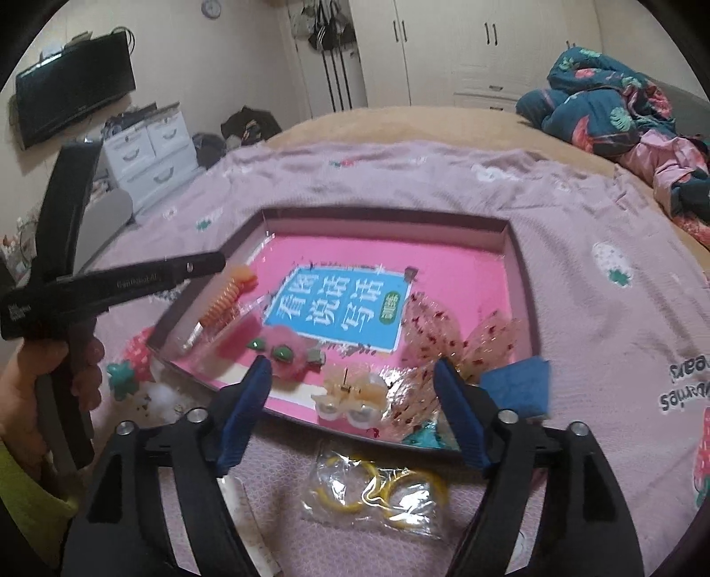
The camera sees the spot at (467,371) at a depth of 15.3 centimetres.
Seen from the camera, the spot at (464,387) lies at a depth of 9.0 centimetres.
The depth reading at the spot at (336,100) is 263.7 centimetres.
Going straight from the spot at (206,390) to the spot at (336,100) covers 338.3 centimetres.
